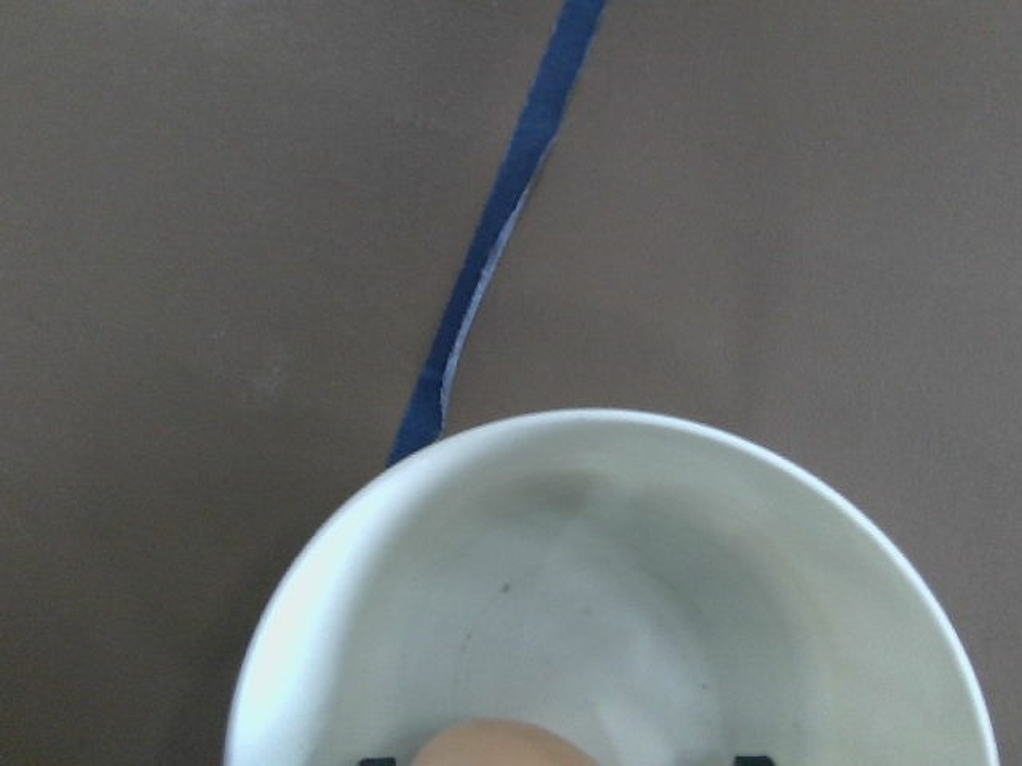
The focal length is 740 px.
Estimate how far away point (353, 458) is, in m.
0.175
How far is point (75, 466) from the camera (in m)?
0.182
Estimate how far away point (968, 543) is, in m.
0.160
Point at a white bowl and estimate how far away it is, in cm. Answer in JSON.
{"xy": [607, 541], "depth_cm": 16.1}
